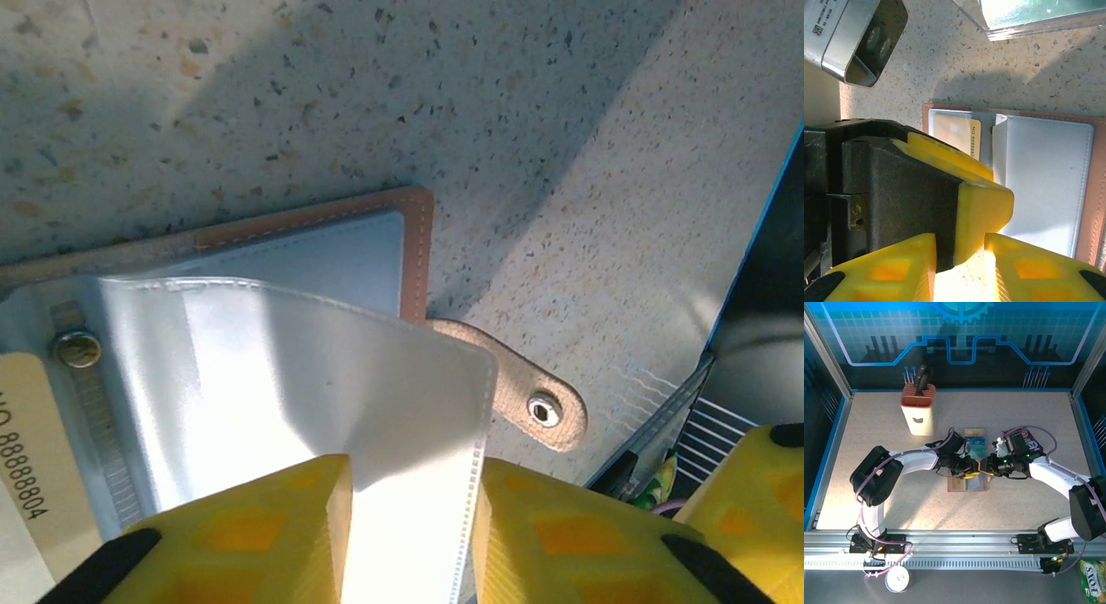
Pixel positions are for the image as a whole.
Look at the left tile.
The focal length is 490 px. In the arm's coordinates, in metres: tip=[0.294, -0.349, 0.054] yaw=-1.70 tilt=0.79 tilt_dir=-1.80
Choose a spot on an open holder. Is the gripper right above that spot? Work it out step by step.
Open holder: at (415, 251)
Going straight down, the gripper lands at: (408, 481)
Gap right in the image ≈ 0.041 m
Gap up in the image ≈ 0.021 m
Image right, in the arm's axes = (cos(yaw), sin(yaw)) = (cos(-1.70), sin(-1.70)) = (-0.129, -0.992)
Image up, in the arm's axes = (-sin(yaw), cos(yaw)) = (0.992, -0.129)
Move = gap right * image right + gap up * image up = 0.041 * (-0.129, -0.992) + 0.021 * (0.992, -0.129) = (0.016, -0.043) m
Target = tip + move = (0.294, -0.349) + (0.016, -0.043) = (0.310, -0.392) m
Distance to move = sqrt(0.016^2 + (-0.043)^2) = 0.046 m
Lined up (within 0.02 m)? 0.046 >= 0.02, so no
